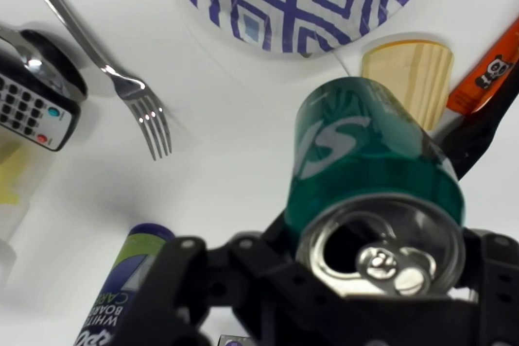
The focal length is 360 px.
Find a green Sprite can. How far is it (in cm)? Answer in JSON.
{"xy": [373, 214], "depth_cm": 12.0}
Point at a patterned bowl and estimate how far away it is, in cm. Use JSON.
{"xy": [285, 25], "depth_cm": 21.4}
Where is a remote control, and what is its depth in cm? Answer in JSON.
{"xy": [14, 100], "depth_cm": 25.6}
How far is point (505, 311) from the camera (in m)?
0.081
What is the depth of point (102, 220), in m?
0.361
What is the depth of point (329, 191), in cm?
11.8
